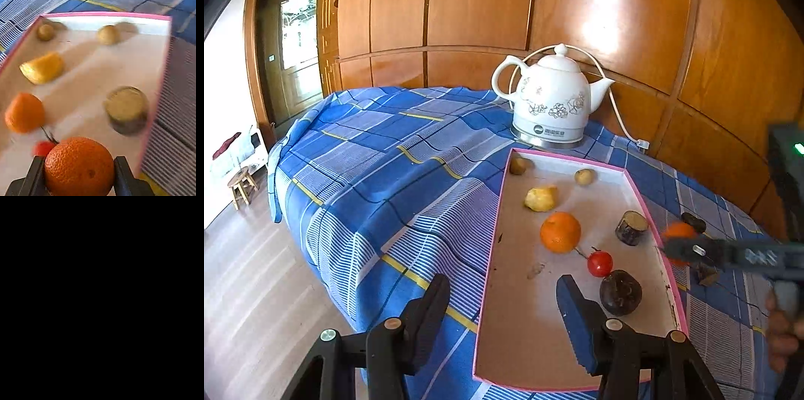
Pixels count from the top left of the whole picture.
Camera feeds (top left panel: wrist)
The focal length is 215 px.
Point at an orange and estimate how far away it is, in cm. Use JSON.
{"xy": [80, 172], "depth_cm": 10.0}
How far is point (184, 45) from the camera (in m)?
0.225
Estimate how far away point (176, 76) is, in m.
0.210
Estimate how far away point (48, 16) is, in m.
0.295
